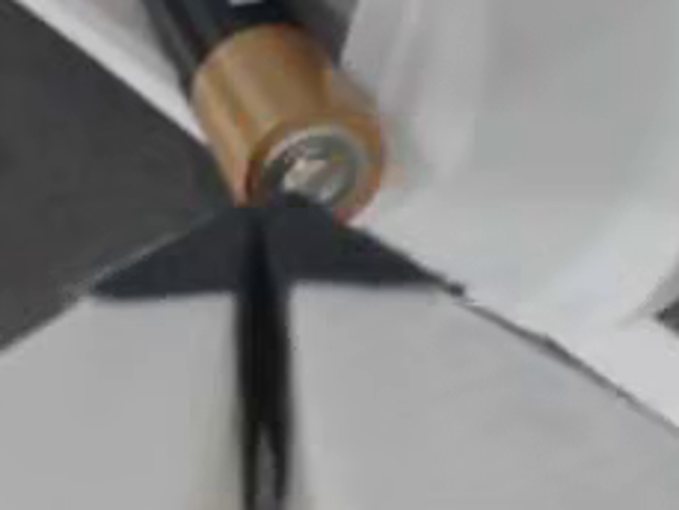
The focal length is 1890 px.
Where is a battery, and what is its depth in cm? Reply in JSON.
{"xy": [292, 128], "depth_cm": 16.2}
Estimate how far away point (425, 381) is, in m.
0.087
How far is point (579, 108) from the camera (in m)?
0.163
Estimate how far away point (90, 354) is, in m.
0.092
